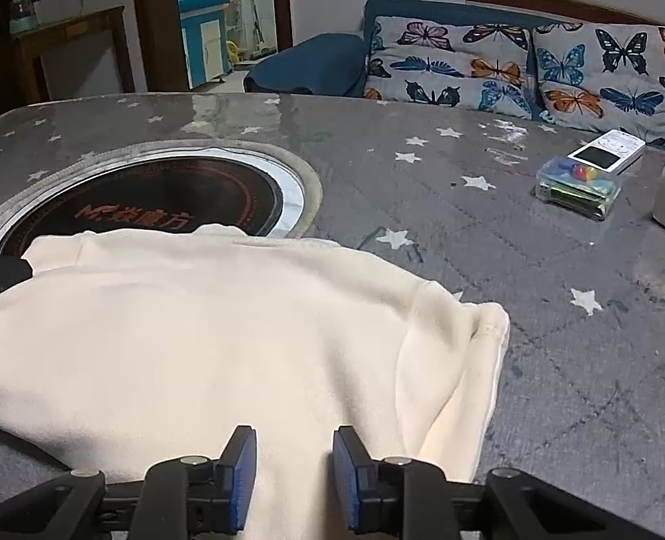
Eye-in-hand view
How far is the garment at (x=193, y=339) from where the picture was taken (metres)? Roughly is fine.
It's roughly 0.21 metres from the lens.
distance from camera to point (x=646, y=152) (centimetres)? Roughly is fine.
It's roughly 48 centimetres from the lens.
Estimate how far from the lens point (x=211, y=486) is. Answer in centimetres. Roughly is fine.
Approximately 9 centimetres.
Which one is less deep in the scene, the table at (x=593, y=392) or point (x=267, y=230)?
The nearer one is the table at (x=593, y=392).
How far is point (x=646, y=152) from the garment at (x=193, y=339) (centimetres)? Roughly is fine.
Roughly 53 centimetres.
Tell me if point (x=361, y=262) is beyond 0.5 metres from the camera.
Nope
